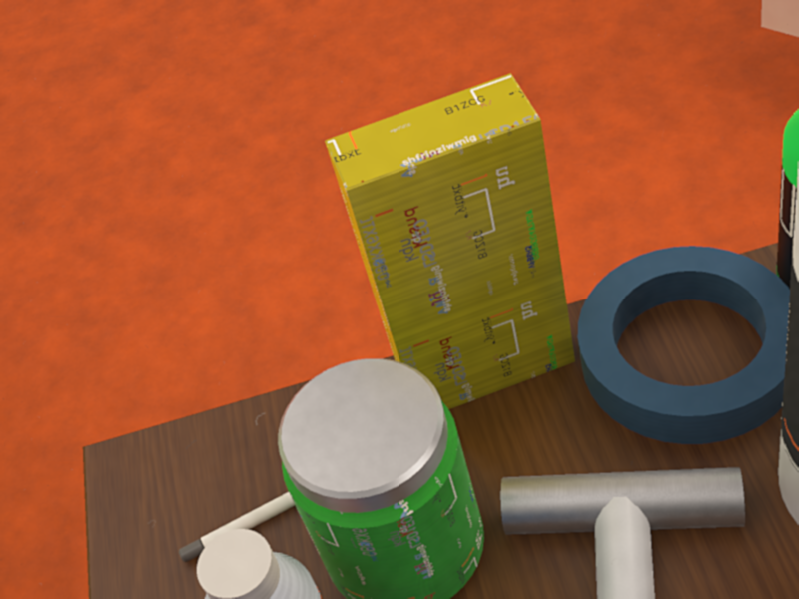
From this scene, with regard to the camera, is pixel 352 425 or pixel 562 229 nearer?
pixel 352 425

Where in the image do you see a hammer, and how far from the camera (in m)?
(623, 515), 0.557 m

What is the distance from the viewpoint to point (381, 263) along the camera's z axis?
556 millimetres

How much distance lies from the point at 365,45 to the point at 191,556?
1.483 metres

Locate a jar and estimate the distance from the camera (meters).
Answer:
[382, 482], 0.497 meters

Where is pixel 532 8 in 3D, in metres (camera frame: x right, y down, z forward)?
(0.215, -0.469, 1.970)

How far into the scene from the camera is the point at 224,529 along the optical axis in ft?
2.020

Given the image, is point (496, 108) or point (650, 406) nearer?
point (496, 108)

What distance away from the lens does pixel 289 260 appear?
1.702 metres

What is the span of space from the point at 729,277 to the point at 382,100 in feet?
4.277

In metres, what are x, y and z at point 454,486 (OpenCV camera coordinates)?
(0.024, 0.081, 0.527)

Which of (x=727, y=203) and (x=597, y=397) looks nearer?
(x=597, y=397)

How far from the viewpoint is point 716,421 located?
589 mm

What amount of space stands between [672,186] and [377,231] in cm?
117.9

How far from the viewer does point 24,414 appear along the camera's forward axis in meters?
1.608

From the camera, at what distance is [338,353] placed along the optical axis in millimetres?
1572

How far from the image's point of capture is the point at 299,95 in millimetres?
1940

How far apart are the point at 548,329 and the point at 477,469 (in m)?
0.080

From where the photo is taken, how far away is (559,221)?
1650 millimetres
